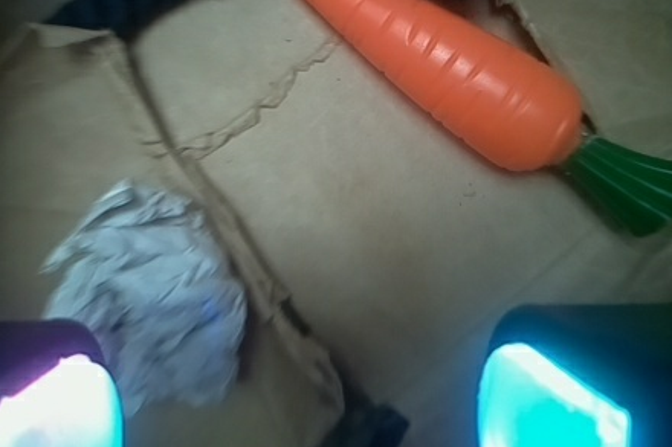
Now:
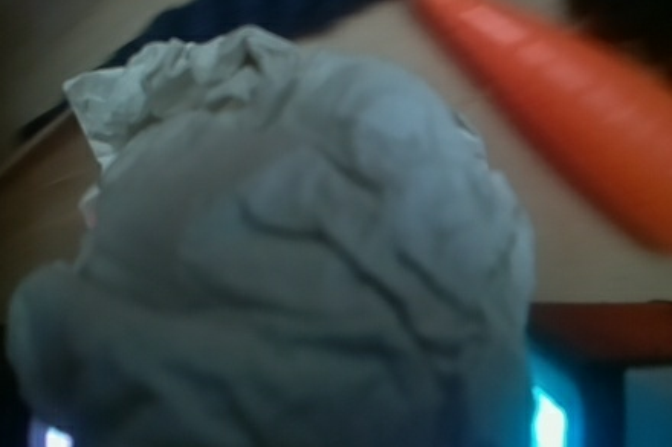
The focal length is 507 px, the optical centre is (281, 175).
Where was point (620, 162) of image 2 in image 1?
[450, 78]
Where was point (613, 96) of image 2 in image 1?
[447, 29]
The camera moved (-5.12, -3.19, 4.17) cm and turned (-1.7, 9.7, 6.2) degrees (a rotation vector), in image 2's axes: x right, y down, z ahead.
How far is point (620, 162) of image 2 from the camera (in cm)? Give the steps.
Match in image 1: (450, 78)
Lens distortion: too large to triangulate
Depth ≈ 10.2 cm
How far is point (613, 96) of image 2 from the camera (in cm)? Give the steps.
Match in image 1: (447, 29)
Lens distortion: too large to triangulate
Depth ≈ 10.1 cm
